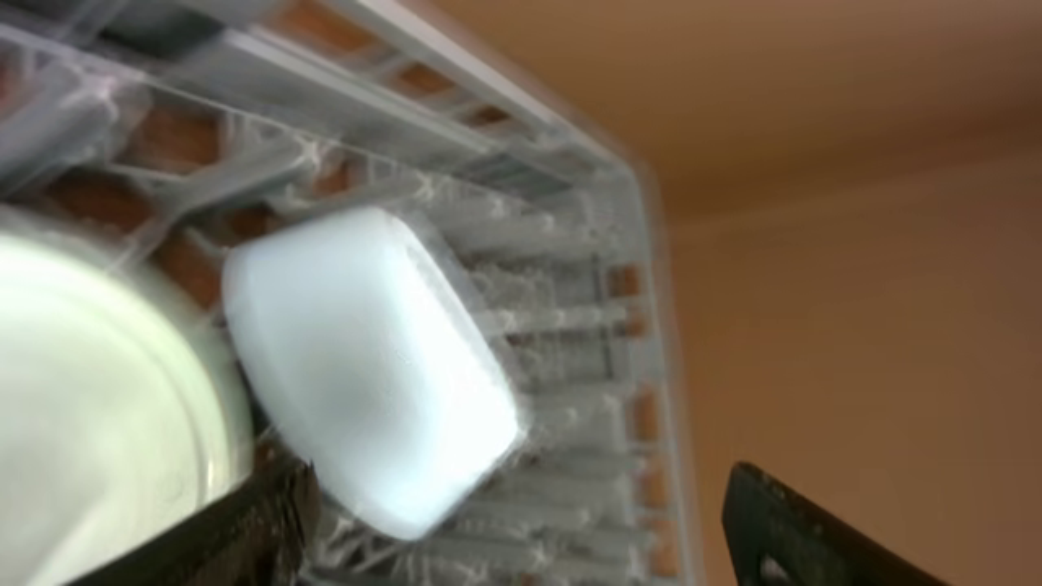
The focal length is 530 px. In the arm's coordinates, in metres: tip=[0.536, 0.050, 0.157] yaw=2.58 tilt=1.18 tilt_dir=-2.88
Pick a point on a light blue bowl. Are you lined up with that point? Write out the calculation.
Light blue bowl: pixel (376, 391)
Spot straight below the gripper: (288, 476)
Offset right in the image ≈ 0.017 m
Offset up in the image ≈ 0.022 m
Image right, in the arm's axes = (cos(yaw), sin(yaw)) = (cos(2.58), sin(2.58)) = (-0.846, 0.533)
Image up, in the arm's axes = (-sin(yaw), cos(yaw)) = (-0.533, -0.846)
Move = offset right × image right + offset up × image up = 0.017 × (-0.846, 0.533) + 0.022 × (-0.533, -0.846) = (-0.026, -0.010) m
Target = tip + move = (0.536, 0.050) + (-0.026, -0.010) = (0.510, 0.040) m
Distance to move = √((-0.026)² + (-0.010)²) = 0.028 m
Lined up (within 0.02 m)? 0.028 ≥ 0.02, so no
